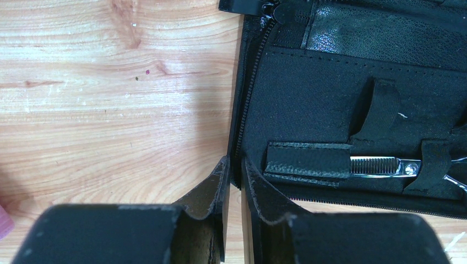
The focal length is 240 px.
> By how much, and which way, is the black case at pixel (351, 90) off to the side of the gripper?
I'd say 2.7 inches to the right.
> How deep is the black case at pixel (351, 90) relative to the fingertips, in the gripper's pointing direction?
1.2 inches from the fingertips.
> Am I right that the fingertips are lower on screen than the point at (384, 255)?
No.
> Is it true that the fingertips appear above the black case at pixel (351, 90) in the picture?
No.
